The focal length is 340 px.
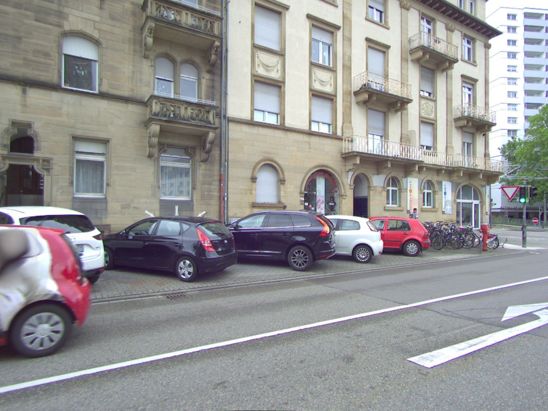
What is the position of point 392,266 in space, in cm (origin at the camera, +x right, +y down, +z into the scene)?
(359, 180, 1044)

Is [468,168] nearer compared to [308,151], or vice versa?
[308,151]

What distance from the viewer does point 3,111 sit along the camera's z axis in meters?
10.8

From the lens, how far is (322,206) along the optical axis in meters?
20.8

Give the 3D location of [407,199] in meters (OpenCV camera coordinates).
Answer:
(8.59, -0.40, 22.20)

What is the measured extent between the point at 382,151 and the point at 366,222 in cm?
1104

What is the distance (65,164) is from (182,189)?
4.64m

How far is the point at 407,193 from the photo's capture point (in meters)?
22.2

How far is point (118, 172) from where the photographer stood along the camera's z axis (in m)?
12.7

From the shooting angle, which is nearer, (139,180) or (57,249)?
(57,249)

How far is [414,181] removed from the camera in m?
22.7

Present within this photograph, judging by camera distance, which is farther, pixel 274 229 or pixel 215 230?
pixel 274 229

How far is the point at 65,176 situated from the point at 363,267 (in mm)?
10608

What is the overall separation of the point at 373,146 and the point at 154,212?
1380 cm

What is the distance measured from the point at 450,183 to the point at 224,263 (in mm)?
22011

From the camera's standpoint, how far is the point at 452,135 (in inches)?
997

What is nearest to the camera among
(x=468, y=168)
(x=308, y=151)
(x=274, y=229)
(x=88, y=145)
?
(x=274, y=229)

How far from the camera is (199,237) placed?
8.01 metres

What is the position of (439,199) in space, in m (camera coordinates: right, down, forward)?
(11.64, -0.43, 24.25)

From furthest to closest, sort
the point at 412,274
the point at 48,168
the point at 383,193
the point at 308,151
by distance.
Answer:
the point at 383,193, the point at 308,151, the point at 48,168, the point at 412,274

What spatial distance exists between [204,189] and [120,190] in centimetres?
342

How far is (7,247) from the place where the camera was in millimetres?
3785

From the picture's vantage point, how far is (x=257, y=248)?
10.1 m
